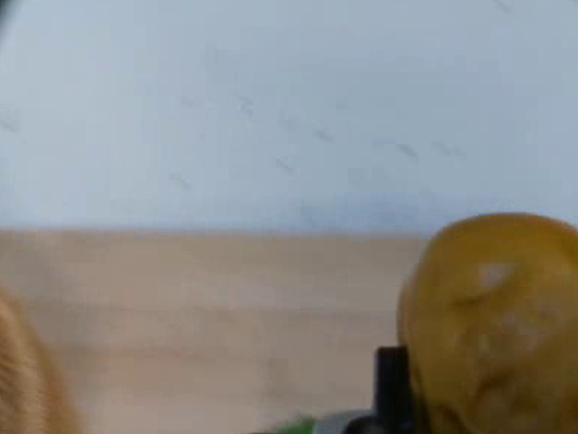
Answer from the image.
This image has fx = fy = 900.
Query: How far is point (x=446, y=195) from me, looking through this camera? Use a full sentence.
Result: Measured from the camera, point (x=446, y=195) is 18.9 in away.
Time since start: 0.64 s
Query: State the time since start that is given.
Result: 0.64 s
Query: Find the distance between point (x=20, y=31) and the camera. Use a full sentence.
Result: In this image, the depth of point (x=20, y=31) is roughly 25.4 in.
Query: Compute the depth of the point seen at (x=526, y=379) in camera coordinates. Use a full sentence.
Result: Relative to the camera, the point seen at (x=526, y=379) sits at a depth of 5.7 in.
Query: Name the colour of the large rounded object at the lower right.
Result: Yellowish brown
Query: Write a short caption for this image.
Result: Blurry close-up of rounded objects
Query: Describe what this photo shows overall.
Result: A blurry close-up shows a rounded, glossy object at the lower right, with a small dark part beside it and a bit of green near the bottom edge. Another rounded, textured object is partly visible at the lower left. Behind them are a wood-like surface and a pale area with faint marks.
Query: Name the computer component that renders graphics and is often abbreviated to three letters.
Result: GPU
